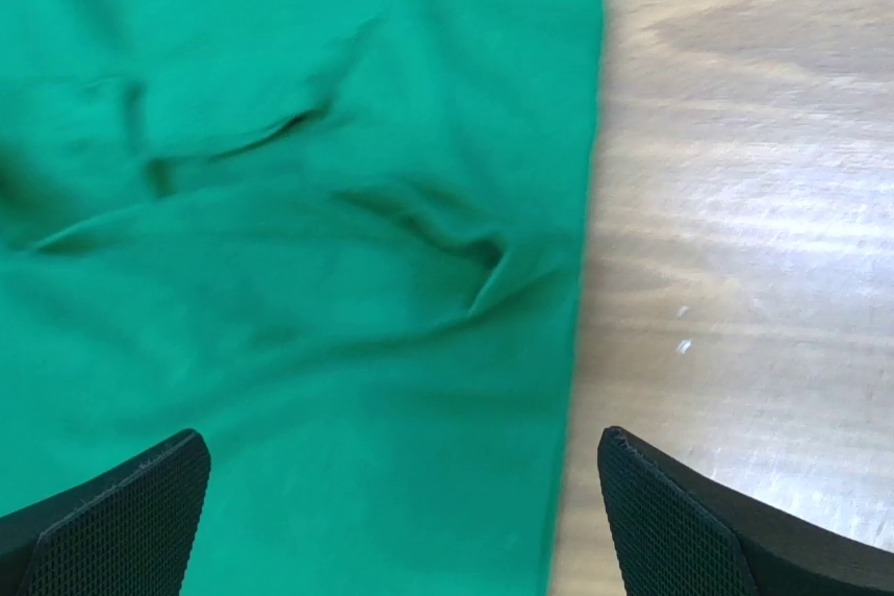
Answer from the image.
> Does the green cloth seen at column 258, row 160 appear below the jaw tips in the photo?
no
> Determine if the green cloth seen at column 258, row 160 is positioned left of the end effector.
yes
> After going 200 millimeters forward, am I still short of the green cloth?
no
